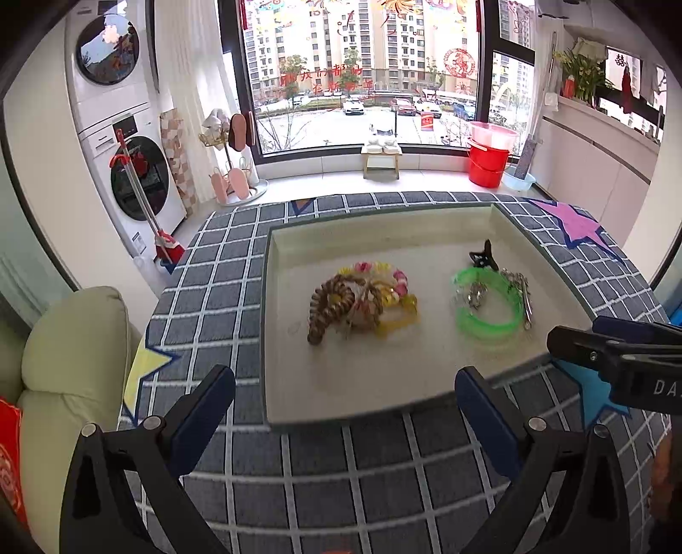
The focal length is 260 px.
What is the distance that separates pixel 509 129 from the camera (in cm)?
139.3

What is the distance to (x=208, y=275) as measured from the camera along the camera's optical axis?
0.280 metres

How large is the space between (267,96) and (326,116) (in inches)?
18.25

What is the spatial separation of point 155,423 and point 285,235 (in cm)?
24.6

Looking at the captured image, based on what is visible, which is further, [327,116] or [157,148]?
[327,116]

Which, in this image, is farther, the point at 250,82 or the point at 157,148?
the point at 250,82

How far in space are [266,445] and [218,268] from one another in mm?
211

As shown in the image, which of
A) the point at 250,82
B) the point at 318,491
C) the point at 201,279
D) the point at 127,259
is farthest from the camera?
the point at 250,82

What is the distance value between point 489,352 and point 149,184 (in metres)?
1.667

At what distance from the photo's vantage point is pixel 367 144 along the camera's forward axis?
1601mm

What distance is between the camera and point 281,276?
0.874ft

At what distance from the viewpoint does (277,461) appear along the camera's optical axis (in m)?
0.147

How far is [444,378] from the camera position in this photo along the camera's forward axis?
180 millimetres

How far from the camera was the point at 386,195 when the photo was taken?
37.1 centimetres

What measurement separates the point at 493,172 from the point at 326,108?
126.9 centimetres

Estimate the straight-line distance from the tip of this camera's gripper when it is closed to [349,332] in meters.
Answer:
0.083

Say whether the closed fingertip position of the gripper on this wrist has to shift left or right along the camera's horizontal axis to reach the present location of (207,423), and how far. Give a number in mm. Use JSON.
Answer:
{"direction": "left", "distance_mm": 48}

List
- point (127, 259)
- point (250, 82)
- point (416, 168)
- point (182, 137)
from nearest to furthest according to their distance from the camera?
point (127, 259) < point (182, 137) < point (250, 82) < point (416, 168)

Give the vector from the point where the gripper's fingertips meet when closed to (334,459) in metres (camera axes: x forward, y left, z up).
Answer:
(0.017, 0.006, -0.076)

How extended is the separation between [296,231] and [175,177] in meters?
1.648

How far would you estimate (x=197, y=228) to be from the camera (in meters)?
1.424

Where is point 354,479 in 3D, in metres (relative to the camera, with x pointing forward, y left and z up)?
(0.138, -0.007, -0.120)

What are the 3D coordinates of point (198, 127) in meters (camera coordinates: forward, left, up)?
(1.279, 0.954, 1.079)

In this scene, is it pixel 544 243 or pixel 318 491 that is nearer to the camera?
pixel 318 491

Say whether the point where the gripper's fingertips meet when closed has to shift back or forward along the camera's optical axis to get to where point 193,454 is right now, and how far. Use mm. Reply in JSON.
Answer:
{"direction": "back", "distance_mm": 67}

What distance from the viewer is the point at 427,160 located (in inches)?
68.81

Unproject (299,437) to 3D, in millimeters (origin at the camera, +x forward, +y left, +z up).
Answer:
(160, 31, -100)
